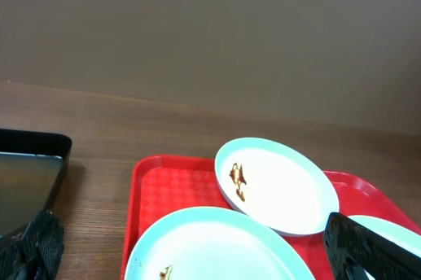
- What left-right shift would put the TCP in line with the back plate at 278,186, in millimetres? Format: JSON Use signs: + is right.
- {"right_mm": 130}
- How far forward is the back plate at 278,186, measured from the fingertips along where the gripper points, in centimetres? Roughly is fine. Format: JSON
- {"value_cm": 26}
